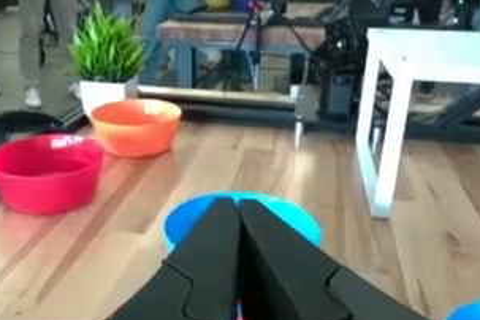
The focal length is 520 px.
Based on the image, is the orange mini bowl at column 127, row 135 less than 0.2 metres across? Answer in JSON.
=> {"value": true}
With an aperture of 0.18 metres, is the gripper too narrow for the plant at column 106, row 51? Answer in JSON.
=> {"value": false}
The spot occupied by the orange mini bowl at column 127, row 135 is where the plant at column 106, row 51 needs to end up; what move in the camera's left/right, up/down and forward/back directions gets it there? Report lengths in meters. Positive means right and down and forward. Answer in JSON.
=> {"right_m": 0.042, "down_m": 0.121, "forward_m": -0.094}
